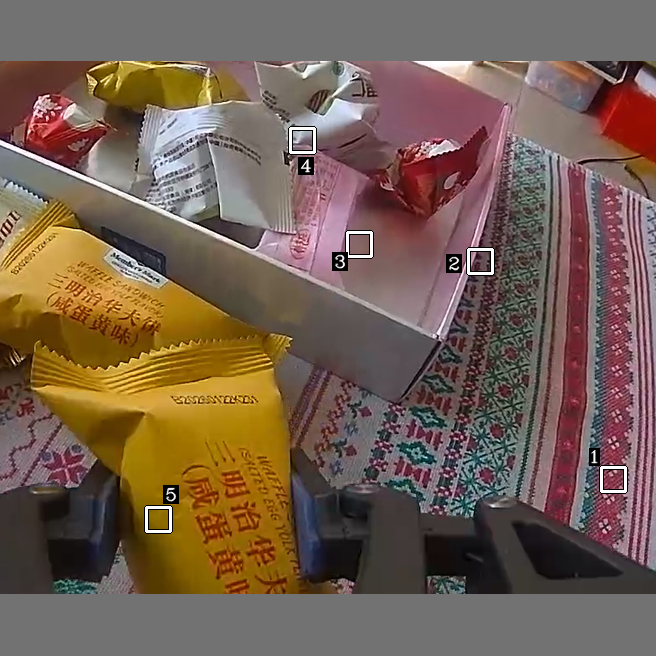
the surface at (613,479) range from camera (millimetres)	262
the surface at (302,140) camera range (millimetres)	295
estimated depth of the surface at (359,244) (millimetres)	304
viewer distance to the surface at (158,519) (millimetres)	105
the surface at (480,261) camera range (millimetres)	324
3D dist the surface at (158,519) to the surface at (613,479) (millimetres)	230
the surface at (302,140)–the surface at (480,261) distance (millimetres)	112
